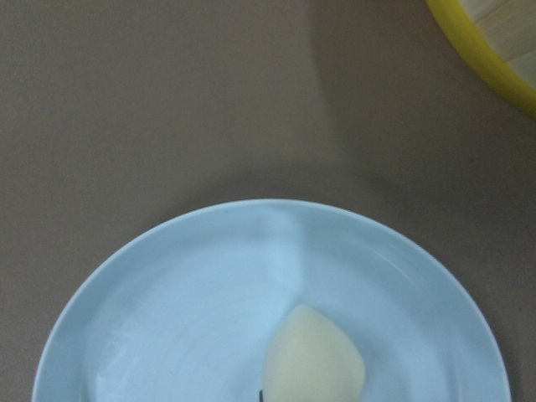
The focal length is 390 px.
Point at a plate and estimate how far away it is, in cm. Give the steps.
Location: (167, 293)
Opposite edges: (70, 300), (472, 300)
Size in pixels = 472 - 70 = 402 px
Physical size ≈ 15.6 cm
Depth = focal length · physical size / size in pixels = 390 · 15.6 / 402 = 15.1 cm
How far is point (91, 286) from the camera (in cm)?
15.0
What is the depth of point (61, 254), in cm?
16.9
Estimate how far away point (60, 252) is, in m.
0.169
